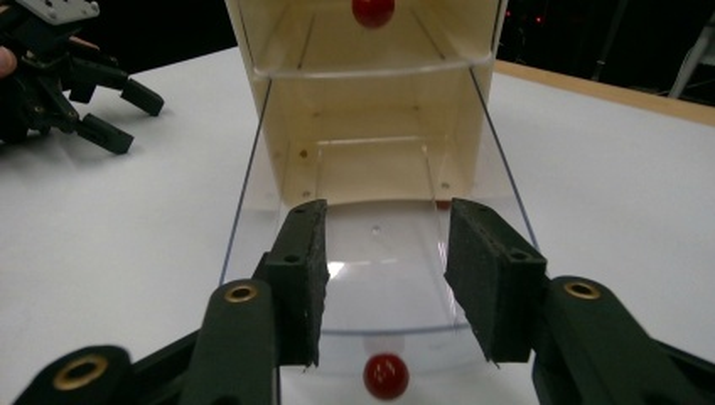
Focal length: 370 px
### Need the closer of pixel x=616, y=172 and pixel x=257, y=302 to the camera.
Pixel x=257, y=302

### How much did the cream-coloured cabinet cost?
Can't tell from the photo.

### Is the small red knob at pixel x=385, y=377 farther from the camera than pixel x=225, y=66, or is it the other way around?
Pixel x=225, y=66

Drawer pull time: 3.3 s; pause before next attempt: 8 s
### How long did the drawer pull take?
3.3 s

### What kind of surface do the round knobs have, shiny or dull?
They look smooth and shiny, with bright highlights.

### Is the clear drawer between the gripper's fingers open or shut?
It is pulled open.

